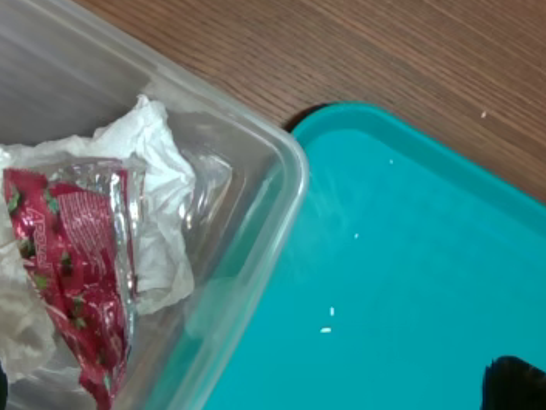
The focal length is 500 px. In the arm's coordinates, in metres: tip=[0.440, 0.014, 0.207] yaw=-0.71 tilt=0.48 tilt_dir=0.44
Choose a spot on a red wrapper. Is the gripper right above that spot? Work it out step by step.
Red wrapper: pixel (67, 205)
Where the gripper would land: (176, 253)
Offset right in the picture: about -0.053 m
Offset up in the picture: about 0.026 m
Picture right, in the arm's axes = (cos(yaw), sin(yaw)) = (cos(-0.71), sin(-0.71)) = (0.758, -0.652)
Picture up, in the arm's axes = (-sin(yaw), cos(yaw)) = (0.652, 0.758)
Move = offset right * picture right + offset up * picture up = -0.053 * (0.758, -0.652) + 0.026 * (0.652, 0.758) = (-0.023, 0.054) m
New position = tip + move = (0.440, 0.014) + (-0.023, 0.054) = (0.417, 0.068) m
Length of the move = sqrt((-0.023)^2 + 0.054^2) = 0.059 m
Lined up (within 0.02 m)? 0.059 >= 0.02, so no
